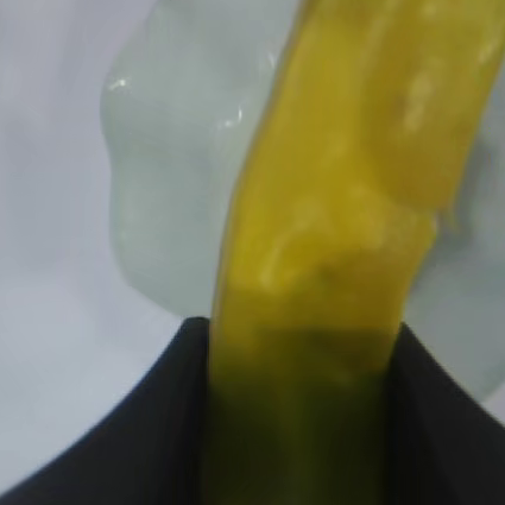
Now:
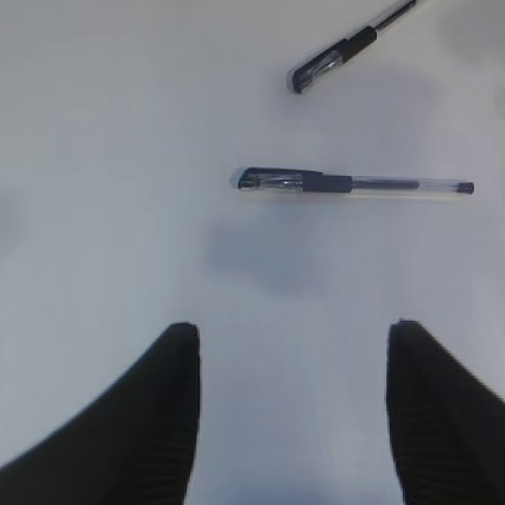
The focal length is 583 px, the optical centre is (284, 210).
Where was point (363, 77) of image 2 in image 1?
out of view
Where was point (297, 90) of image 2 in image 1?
out of view
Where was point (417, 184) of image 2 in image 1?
out of view
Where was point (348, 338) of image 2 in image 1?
out of view
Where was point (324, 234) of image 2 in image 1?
out of view
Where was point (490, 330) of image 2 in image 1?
out of view
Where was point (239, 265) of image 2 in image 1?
out of view
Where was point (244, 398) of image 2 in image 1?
out of view
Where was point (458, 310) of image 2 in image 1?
out of view
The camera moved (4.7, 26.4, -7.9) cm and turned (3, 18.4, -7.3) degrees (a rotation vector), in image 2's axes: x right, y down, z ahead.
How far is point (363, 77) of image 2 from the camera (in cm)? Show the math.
Match in image 1: out of view, so can't triangulate
Depth ≈ 36.9 cm
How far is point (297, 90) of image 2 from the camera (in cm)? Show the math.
Match in image 1: out of view, so can't triangulate
Depth ≈ 35.2 cm
